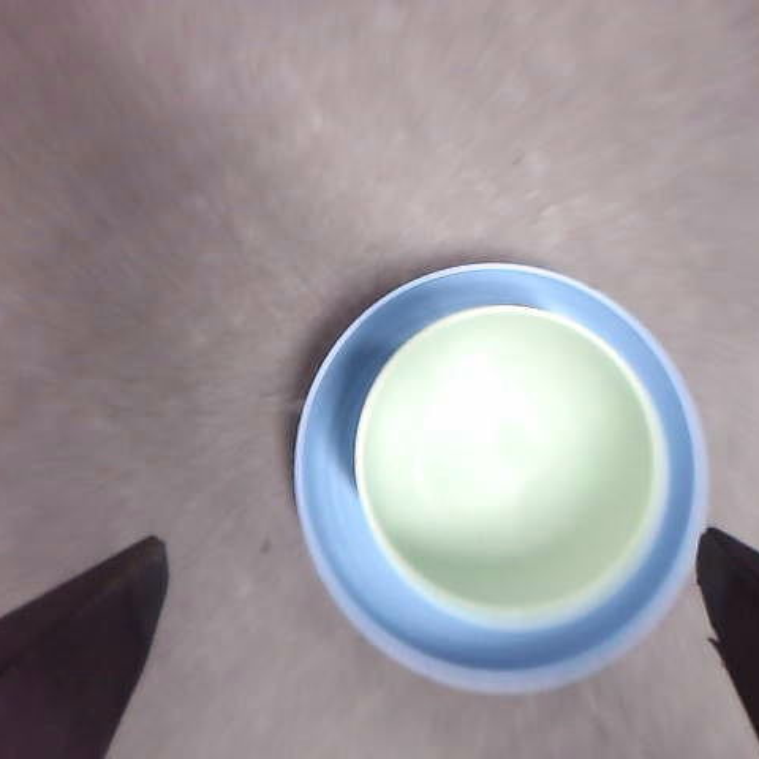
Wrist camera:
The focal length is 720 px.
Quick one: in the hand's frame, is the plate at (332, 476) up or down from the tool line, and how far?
It's 0.092 m down.
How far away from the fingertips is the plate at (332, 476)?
I estimate 0.226 m.
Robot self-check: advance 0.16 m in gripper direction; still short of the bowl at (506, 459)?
Yes
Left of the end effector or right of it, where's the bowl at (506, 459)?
I'd say right.
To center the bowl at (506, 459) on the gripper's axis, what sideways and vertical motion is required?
Shift 0.035 m right and 0.093 m down.
